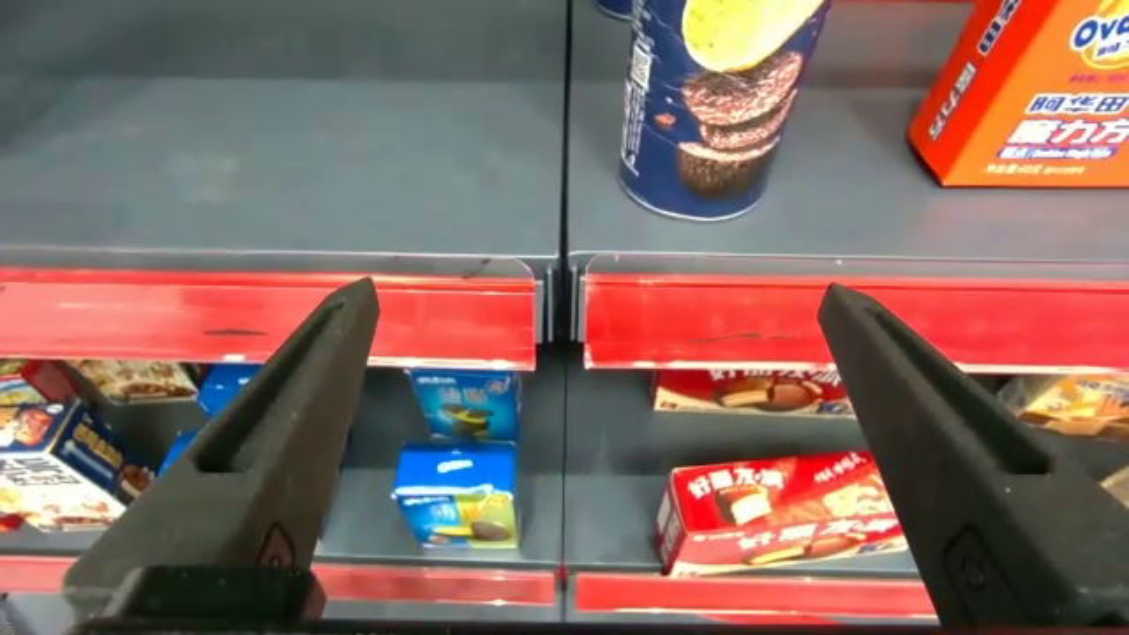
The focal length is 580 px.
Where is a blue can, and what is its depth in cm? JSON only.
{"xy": [724, 52], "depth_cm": 19.0}
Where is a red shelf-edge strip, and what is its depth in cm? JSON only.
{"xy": [362, 582], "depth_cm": 53.4}
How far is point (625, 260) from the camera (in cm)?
23.2
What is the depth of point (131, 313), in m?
0.236
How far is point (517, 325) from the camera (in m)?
0.237
